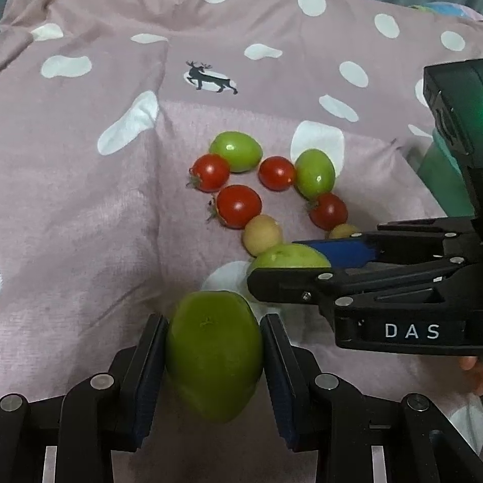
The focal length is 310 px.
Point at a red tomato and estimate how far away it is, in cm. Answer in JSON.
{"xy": [275, 172], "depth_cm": 24.0}
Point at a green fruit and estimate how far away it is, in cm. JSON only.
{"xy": [213, 337], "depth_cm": 9.8}
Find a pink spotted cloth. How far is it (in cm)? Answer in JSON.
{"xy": [2, 232], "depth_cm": 16.6}
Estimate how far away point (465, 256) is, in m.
0.11
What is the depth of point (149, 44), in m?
0.41
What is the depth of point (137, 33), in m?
0.44
